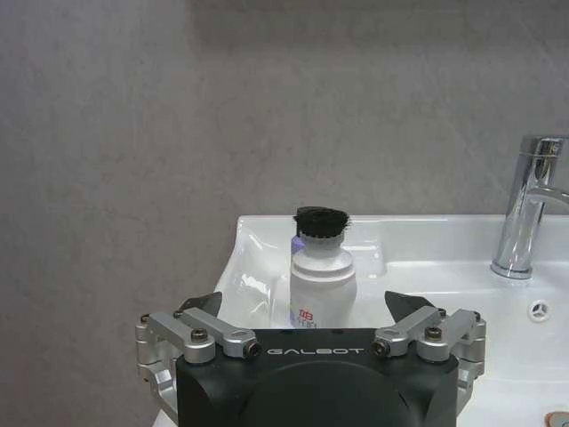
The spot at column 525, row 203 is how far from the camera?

~46.1 cm.

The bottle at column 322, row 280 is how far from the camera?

~20.3 cm.

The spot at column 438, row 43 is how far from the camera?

~49.2 cm.

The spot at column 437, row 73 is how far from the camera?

~50.2 cm.

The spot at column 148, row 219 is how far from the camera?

~55.3 cm.

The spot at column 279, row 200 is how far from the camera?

~54.6 cm.

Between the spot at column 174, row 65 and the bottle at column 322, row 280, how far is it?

~43.1 cm.

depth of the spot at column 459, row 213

~55.2 cm.

